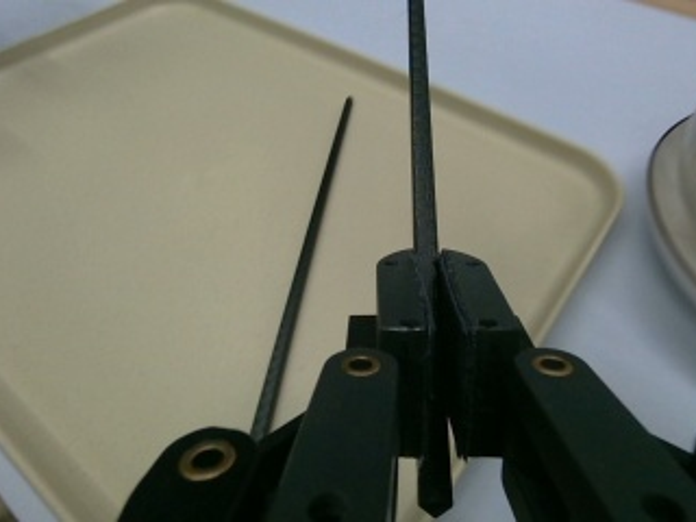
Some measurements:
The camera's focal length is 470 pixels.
Along the viewing direction, how far away is the point at column 44, row 196? (Unit: cm) Format: JSON
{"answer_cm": 25.8}
checking depth order, the point at column 94, row 246 or the point at column 496, row 66 nearer the camera? Format: JSON
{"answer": "point at column 94, row 246"}
Depth estimate for the point at column 125, row 153, please. (Unit: cm) Format: JSON
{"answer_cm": 27.6}
Does the point at column 259, row 127 or the point at column 209, row 403 sit farther from the camera? Format: JSON
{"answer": "point at column 259, row 127"}
If you measured straight from the point at column 496, row 66 to the point at column 259, row 127 with a ruler, what would you get? (Unit: cm) Format: JSON
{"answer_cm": 16.4}
Estimate the distance between the camera and the point at column 536, row 327. (Unit: cm) Format: JSON
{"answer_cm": 18.6}
how far the point at column 209, row 403 from the point at column 94, row 246
(Unit: cm) Format: JSON
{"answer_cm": 10.5}
